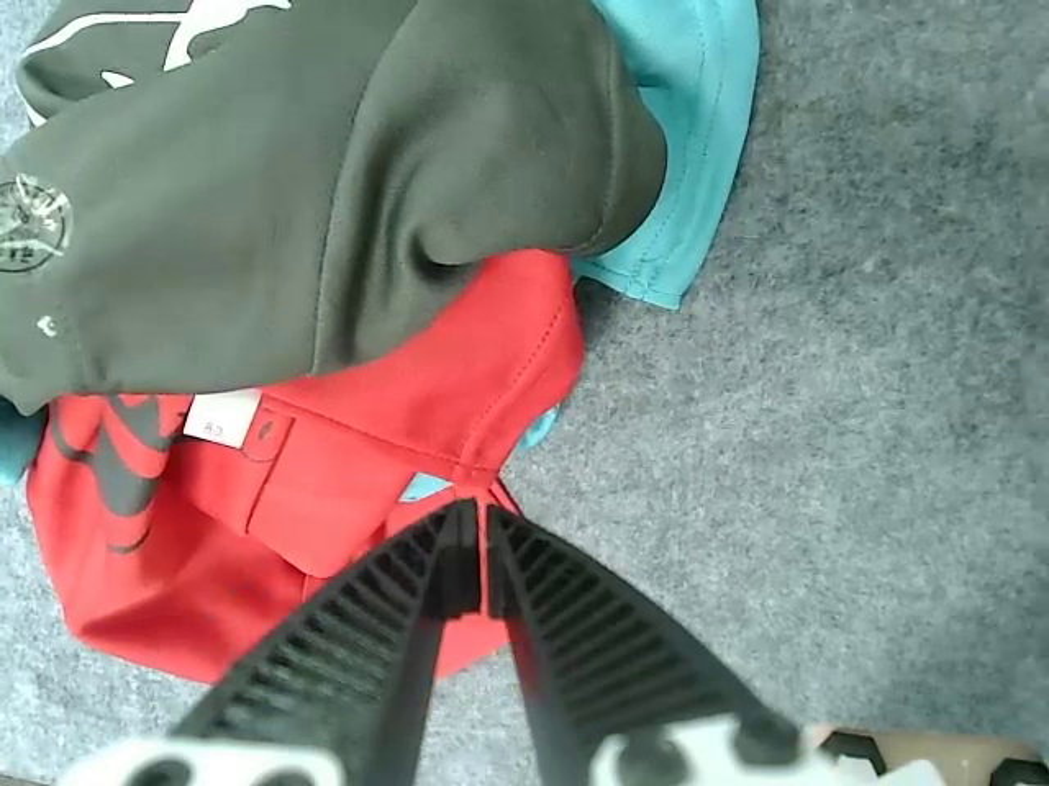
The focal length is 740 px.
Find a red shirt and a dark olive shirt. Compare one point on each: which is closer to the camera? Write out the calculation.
Red shirt: pixel (376, 444), depth ≈ 20.4 cm
Dark olive shirt: pixel (328, 180), depth ≈ 16.4 cm
Depths: 16.4 < 20.4
Closer: dark olive shirt
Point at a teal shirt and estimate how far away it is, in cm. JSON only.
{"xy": [695, 97], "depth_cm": 21.7}
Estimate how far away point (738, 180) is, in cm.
23.4
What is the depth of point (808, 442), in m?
0.243
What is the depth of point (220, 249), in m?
0.168
